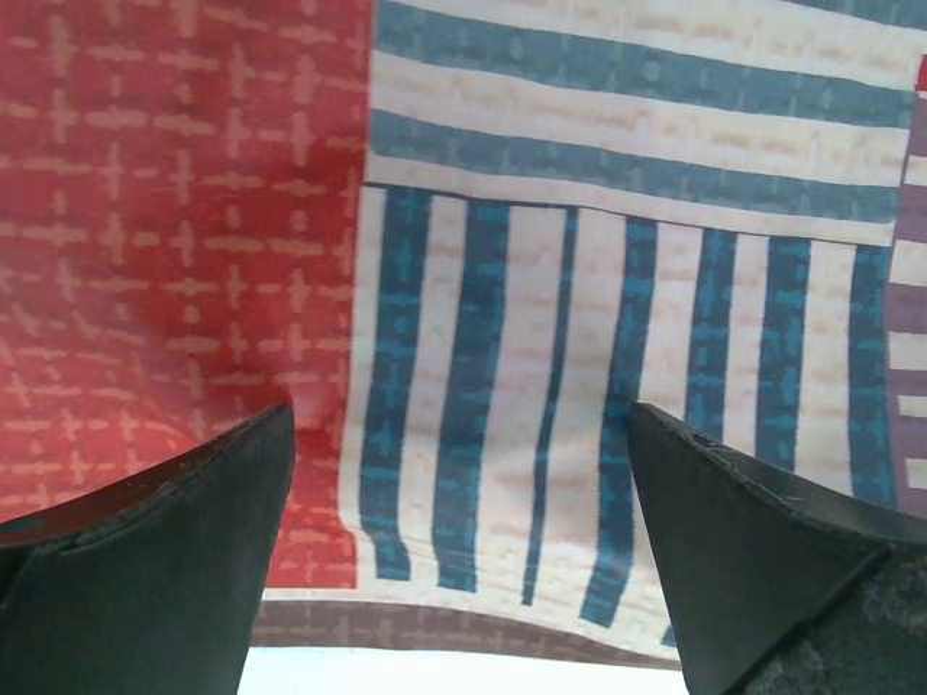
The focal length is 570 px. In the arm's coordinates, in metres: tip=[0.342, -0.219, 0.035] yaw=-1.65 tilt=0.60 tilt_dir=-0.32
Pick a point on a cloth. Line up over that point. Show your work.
Cloth: at (461, 228)
Going straight down, the gripper lands at: (455, 408)
Gap right in the picture ~ 0.003 m
Gap up in the picture ~ 0.048 m
Picture right, in the arm's axes = (cos(yaw), sin(yaw)) = (cos(-1.65), sin(-1.65)) = (-0.079, -0.997)
Picture up, in the arm's axes = (-sin(yaw), cos(yaw)) = (0.997, -0.079)
Move = gap right * picture right + gap up * picture up = 0.003 * (-0.079, -0.997) + 0.048 * (0.997, -0.079) = (0.048, -0.007) m
Goal = tip + move = (0.342, -0.219) + (0.048, -0.007) = (0.390, -0.226) m
Length of the move = sqrt(0.048**2 + (-0.007)**2) = 0.049 m
Lined up already (within 0.02 m)? 0.049 >= 0.02, so no
